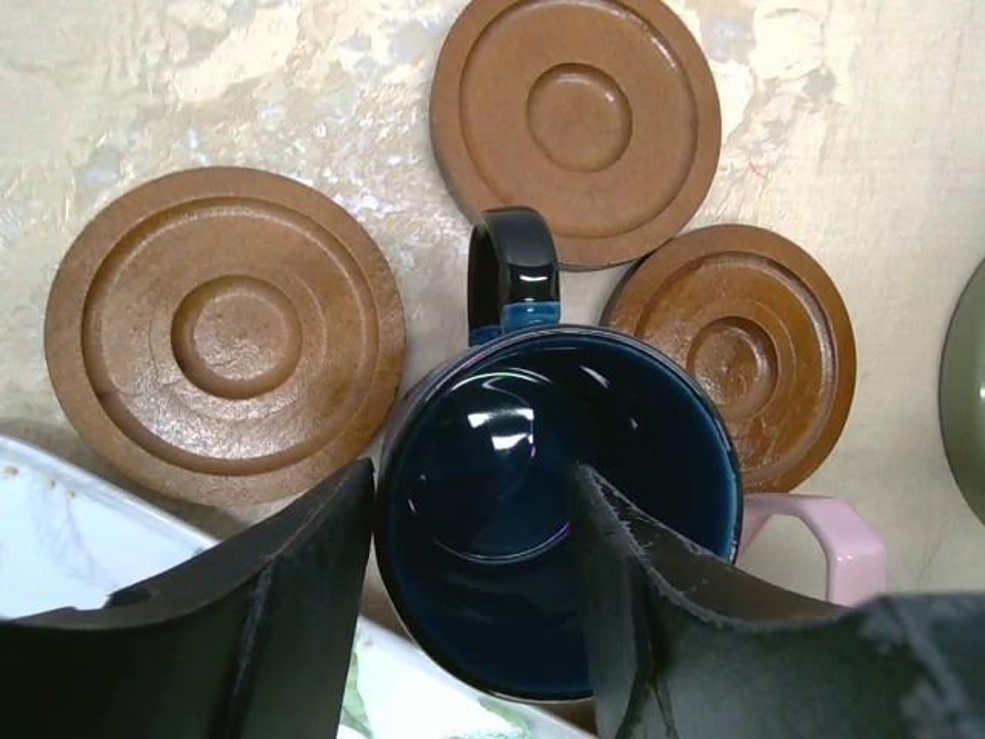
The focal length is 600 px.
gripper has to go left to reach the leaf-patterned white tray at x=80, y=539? Yes
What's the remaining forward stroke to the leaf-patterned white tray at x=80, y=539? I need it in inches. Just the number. 0.3
